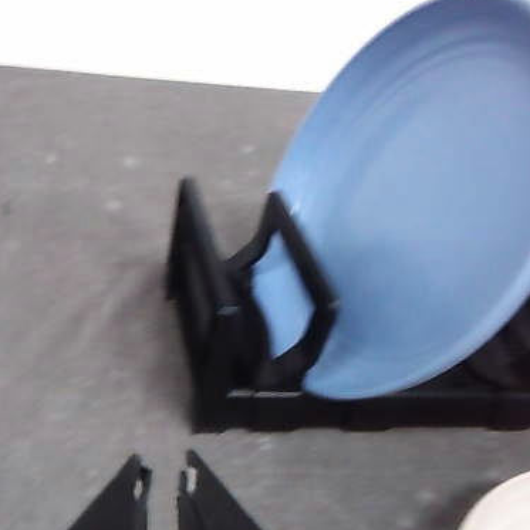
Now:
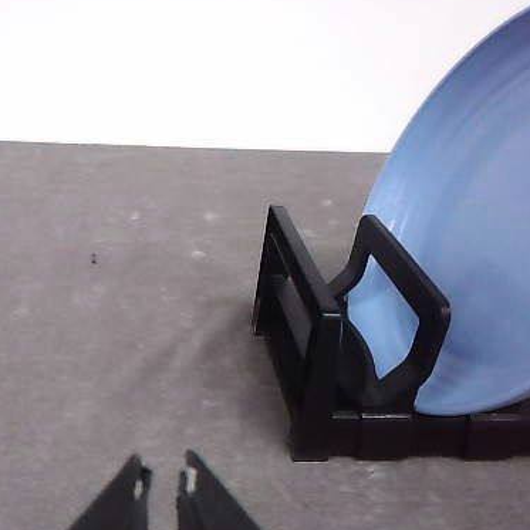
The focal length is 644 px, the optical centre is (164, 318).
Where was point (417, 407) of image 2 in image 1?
[305, 387]
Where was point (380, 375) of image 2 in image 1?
[275, 354]
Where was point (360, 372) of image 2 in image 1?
[257, 351]
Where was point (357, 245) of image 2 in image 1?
[264, 222]
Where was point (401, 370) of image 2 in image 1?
[294, 351]
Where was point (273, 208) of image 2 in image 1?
[184, 181]
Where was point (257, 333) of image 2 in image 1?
[168, 297]
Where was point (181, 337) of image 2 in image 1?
[93, 301]
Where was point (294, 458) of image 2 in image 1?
[194, 430]
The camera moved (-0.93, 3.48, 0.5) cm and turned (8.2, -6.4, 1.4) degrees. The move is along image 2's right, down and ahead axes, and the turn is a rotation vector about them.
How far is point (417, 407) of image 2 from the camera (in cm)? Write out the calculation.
Match in image 1: (305, 387)
Lens distortion: small
Corrected for the turn = (305, 387) rotated by (-8.2, 6.4, -1.4) degrees = (390, 482)
Disparity in y = 482 - 407 = 75 px
Pixels from centre = 482 - 318 = 164 px
Depth = (focal length * move down - pixels from centre * move ahead) / disparity = (644 * 3.48 - 164 * 0.5) / 75 = (2241.12 - 82) / 75 = 2159.12 / 75 = 28.8 cm
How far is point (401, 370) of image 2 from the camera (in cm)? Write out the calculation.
Match in image 1: (294, 351)
Lens distortion: small
Corrected for the turn = (294, 351) rotated by (-8.2, 6.4, -1.4) degrees = (376, 443)
Disparity in y = 443 - 370 = 73 px
Pixels from centre = 443 - 318 = 125 px
Depth = (focal length * move down - pixels from centre * move ahead) / disparity = (644 * 3.48 - 125 * 0.5) / 73 = (2241.12 - 62.5) / 73 = 2178.62 / 73 = 29.8 cm
